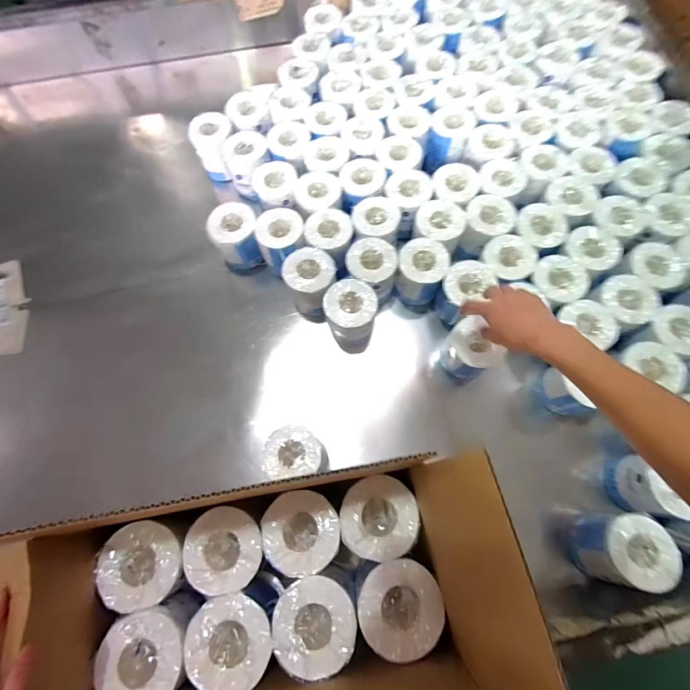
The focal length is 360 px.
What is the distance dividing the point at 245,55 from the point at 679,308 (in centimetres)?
127.7

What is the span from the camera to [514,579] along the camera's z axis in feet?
0.88

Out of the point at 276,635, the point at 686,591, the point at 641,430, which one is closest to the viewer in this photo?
the point at 641,430

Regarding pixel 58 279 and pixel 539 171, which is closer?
pixel 539 171

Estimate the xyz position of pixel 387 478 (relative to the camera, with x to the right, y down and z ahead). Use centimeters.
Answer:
(5.3, 16.8, 45.9)

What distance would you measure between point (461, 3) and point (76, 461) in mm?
1469

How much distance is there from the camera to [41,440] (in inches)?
32.62

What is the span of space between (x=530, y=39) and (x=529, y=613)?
3.757 ft

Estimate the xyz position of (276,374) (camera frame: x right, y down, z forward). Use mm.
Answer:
(-158, 69, 846)

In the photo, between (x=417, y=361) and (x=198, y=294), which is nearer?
(x=417, y=361)

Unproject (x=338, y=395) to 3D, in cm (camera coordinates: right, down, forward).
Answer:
(-1.7, 12.0, 87.0)

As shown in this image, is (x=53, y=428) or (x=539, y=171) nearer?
(x=539, y=171)

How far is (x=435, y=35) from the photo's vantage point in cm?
89.5

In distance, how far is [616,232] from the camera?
0.70 m

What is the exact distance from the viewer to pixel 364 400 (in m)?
0.87

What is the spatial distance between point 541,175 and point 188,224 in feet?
2.70

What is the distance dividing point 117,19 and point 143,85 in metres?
0.18

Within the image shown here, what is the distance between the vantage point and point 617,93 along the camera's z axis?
2.650 feet

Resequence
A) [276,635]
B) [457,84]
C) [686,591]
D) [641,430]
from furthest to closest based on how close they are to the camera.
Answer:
[457,84] > [686,591] > [276,635] > [641,430]

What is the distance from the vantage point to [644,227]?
70.4cm

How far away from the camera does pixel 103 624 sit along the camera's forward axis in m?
0.42

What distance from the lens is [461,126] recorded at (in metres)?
0.79

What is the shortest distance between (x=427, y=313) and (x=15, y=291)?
916 mm
